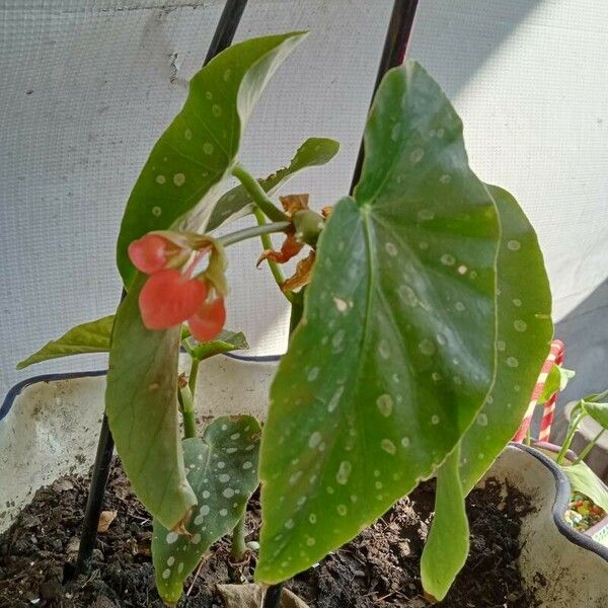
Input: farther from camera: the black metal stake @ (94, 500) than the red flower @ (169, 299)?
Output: yep
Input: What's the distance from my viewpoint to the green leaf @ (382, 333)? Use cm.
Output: Around 35.4cm.
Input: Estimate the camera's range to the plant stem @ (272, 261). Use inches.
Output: About 17.5in.
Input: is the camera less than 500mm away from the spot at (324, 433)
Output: yep
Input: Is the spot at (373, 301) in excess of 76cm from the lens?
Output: nope
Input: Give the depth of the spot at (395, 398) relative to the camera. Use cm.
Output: About 35.3cm from the camera.
